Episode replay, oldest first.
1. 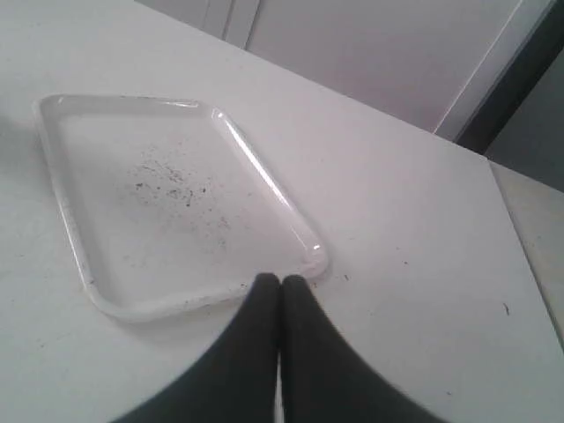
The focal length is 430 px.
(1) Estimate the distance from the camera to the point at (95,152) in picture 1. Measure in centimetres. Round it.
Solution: I'd say 39 cm.
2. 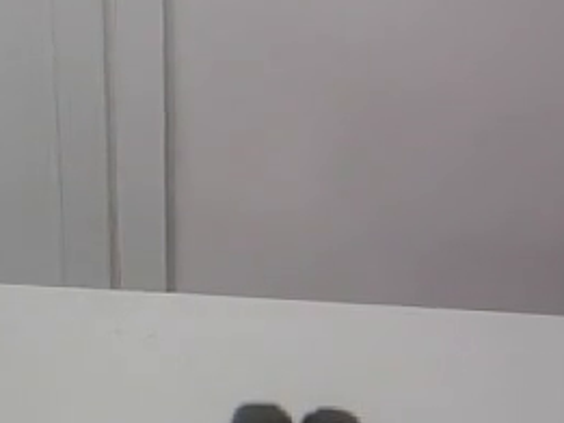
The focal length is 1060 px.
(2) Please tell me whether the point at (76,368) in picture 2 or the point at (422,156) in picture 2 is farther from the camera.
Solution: I think the point at (422,156) in picture 2.
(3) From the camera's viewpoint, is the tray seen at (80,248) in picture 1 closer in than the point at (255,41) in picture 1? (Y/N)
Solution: Y
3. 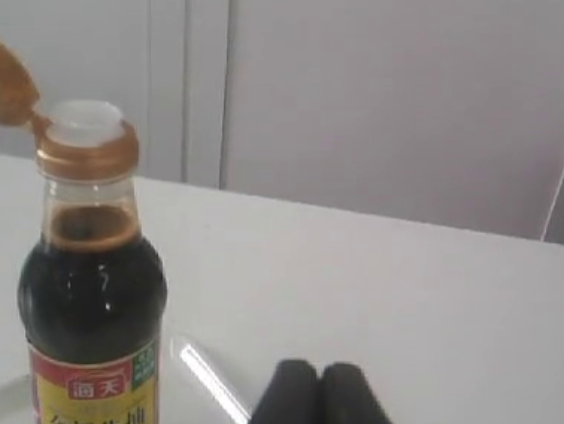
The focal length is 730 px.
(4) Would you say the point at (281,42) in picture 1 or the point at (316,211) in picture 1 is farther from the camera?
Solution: The point at (281,42) in picture 1, it's more distant.
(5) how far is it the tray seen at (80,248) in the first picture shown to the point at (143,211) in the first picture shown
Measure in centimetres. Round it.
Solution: Just about 6 cm.
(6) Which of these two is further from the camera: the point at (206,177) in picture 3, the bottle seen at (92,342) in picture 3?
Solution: I'd go with the point at (206,177) in picture 3.
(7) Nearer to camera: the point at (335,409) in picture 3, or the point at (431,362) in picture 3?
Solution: That's the point at (335,409) in picture 3.
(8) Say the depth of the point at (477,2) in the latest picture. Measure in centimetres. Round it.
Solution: Looks like 96 cm.
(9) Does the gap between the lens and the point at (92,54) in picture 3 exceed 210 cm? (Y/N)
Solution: N
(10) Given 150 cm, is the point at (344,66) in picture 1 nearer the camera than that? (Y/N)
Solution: Y
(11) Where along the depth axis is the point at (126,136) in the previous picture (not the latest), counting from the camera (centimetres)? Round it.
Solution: About 113 cm from the camera.
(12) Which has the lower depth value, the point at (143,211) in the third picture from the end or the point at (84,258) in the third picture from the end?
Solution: The point at (84,258) in the third picture from the end is closer.
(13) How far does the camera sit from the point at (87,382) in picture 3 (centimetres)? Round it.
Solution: The depth is 34 cm.
